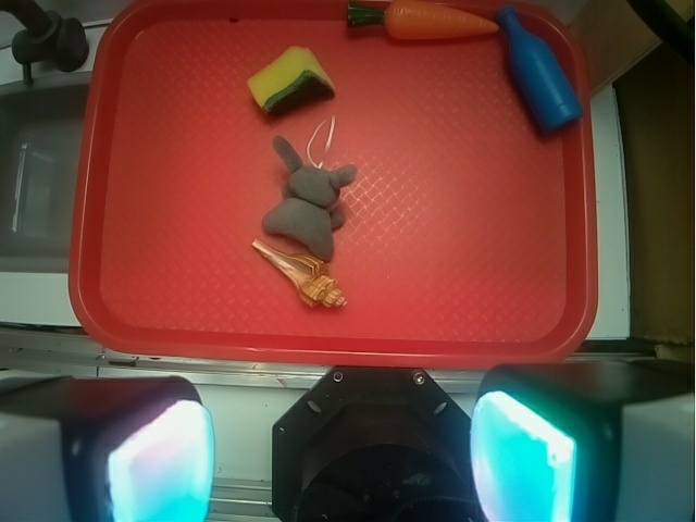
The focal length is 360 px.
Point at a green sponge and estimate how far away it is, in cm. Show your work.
Location: (288, 81)
Edge pixels: (259, 106), (319, 66)
Apparent size = √((319 − 259)² + (106 − 66)²) = 72 px
Actual size ≈ 5.4 cm
Depth = focal length × actual size / apparent size = 360 × 5.4 / 72 = 27.0 cm
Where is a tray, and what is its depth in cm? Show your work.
Location: (479, 295)
Edge pixels: (78, 180), (594, 187)
Apparent size = √((594 − 78)² + (187 − 180)²) = 516 px
Actual size ≈ 40.6 cm
Depth = focal length × actual size / apparent size = 360 × 40.6 / 516 = 28.3 cm
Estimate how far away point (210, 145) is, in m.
0.286
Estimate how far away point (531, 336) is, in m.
0.274
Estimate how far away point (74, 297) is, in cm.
26.6
